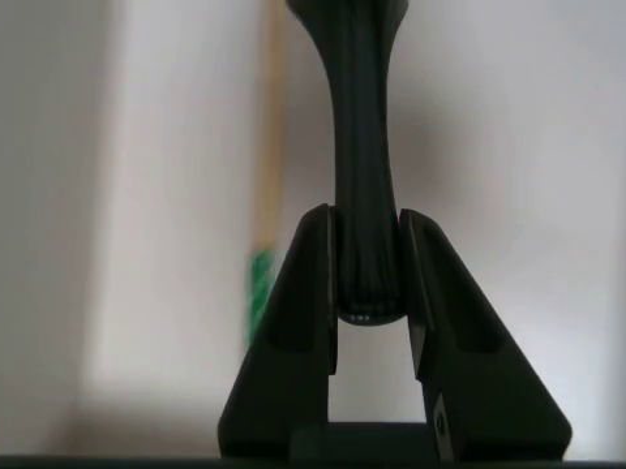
Let me know the depth of point x=476, y=176. Roughly is fine. Say it as you would aloud. Two hundred twenty-five millimetres
Depth to point x=172, y=156, please. Roughly is fine. Say it as you would aloud. Two hundred fifty-nine millimetres
Camera-to-point x=403, y=150 range? Roughly is fine. Say it as you would aloud. Two hundred thirty-four millimetres
How far is point x=31, y=54 from me, looking through this camera? Roughly is fine. Say it as you would aloud. Two hundred nine millimetres
